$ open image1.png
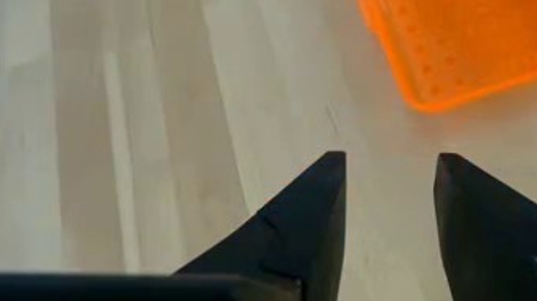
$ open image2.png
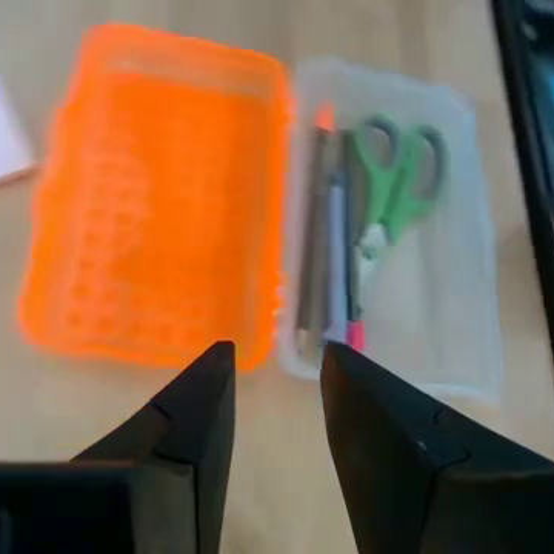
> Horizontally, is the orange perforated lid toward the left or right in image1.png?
Right.
